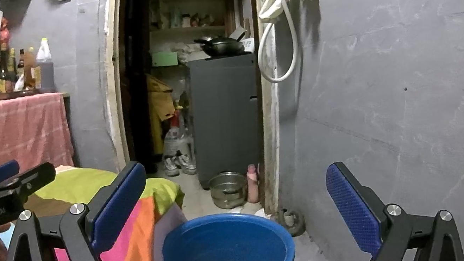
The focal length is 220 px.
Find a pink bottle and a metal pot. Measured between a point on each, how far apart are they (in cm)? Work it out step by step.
Pink bottle: at (251, 172), depth: about 117.9 cm
Metal pot: at (222, 45), depth: about 147.5 cm
Difference in the image plane: about 81.1 cm
Depth difference = 147.5 - 117.9 = 29.6 cm
Total distance = sqrt(difference in the image plane^2 + depth difference^2) = sqrt(81.1^2 + 29.6^2) = 86.3 cm
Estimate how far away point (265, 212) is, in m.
1.045
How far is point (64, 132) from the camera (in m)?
0.698
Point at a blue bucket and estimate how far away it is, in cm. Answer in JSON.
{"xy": [214, 250], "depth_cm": 46.9}
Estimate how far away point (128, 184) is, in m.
0.090
